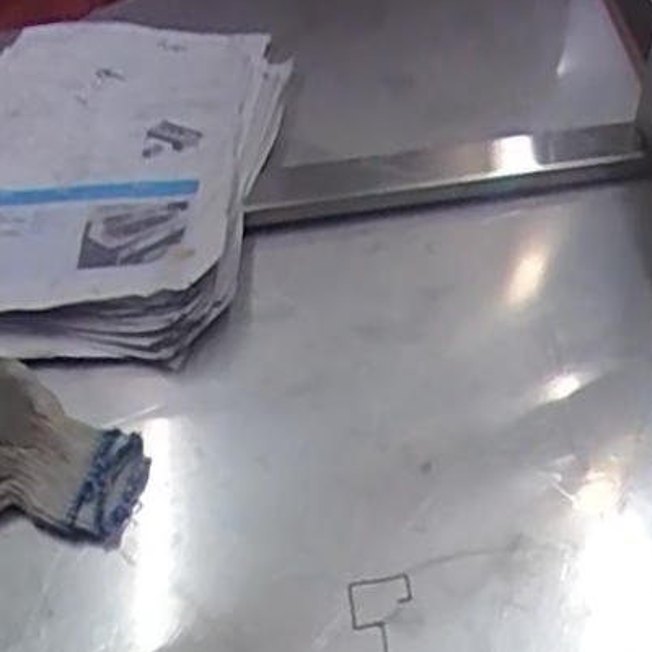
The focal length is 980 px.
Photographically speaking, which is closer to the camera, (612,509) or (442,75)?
(612,509)

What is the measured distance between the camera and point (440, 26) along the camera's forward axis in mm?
926

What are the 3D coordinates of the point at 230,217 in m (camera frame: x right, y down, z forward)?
(-0.068, -0.077, 0.711)

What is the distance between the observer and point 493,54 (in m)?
0.873

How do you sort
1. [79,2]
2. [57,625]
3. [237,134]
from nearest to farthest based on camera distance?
1. [79,2]
2. [57,625]
3. [237,134]

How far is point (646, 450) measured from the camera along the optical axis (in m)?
0.595

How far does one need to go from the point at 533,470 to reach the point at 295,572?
6.29 inches

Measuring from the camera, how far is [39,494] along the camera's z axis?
1.930 ft

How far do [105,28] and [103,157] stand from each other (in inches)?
6.40

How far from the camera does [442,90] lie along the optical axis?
2.694ft

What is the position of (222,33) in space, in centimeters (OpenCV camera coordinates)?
(-8.8, -25.0, 86.4)

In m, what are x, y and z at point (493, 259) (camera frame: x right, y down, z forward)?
(0.119, -0.047, 0.696)

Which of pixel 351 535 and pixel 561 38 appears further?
pixel 561 38

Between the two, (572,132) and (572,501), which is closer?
(572,501)

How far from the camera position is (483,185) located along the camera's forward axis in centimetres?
73.9

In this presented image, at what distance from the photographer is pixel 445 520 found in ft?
1.901

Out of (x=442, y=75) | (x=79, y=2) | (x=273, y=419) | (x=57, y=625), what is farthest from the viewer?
(x=442, y=75)

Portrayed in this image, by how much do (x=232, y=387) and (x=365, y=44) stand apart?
0.406 meters

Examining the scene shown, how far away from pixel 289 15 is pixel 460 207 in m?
0.314

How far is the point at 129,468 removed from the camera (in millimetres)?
602

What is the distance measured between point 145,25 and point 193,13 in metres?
0.042

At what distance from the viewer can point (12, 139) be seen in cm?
78.4

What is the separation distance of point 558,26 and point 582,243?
294 millimetres
